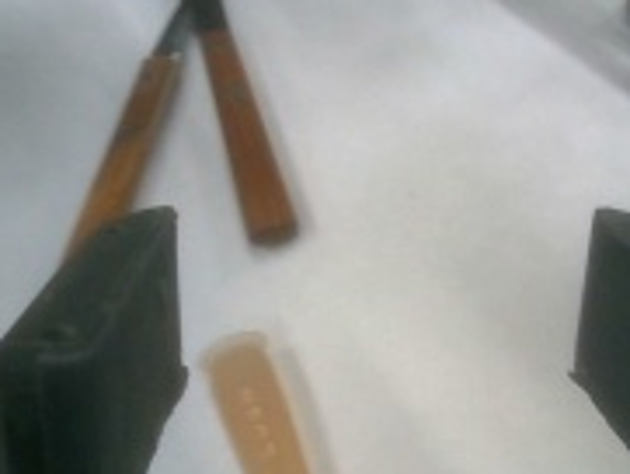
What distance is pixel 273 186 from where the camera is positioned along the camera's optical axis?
0.244 m

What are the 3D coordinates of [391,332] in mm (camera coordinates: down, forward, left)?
(27, 218, -22)

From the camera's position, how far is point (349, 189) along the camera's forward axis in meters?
0.247

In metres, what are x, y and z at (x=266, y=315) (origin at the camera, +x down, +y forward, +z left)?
(0.024, 0.233, 0.015)

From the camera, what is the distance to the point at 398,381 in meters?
0.210

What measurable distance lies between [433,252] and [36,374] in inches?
6.78

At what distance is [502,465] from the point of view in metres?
0.192

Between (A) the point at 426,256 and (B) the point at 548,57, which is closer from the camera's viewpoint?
(A) the point at 426,256

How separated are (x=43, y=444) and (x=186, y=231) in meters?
0.193

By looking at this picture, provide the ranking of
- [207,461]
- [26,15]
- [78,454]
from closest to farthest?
[78,454], [207,461], [26,15]

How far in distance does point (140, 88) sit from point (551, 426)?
7.31 inches

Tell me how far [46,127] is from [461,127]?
167 millimetres

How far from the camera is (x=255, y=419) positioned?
20.3 centimetres

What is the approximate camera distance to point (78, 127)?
0.299 meters

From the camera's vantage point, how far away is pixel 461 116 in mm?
248

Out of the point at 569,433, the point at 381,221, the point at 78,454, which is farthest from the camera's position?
the point at 381,221

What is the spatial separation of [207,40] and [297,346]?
0.427 ft

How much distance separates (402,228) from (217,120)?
0.287 ft

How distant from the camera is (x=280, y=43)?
291mm

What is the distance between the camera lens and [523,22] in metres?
0.260

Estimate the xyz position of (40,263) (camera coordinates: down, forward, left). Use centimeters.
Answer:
(0.9, 27.0, 9.8)

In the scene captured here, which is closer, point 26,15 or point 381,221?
point 381,221
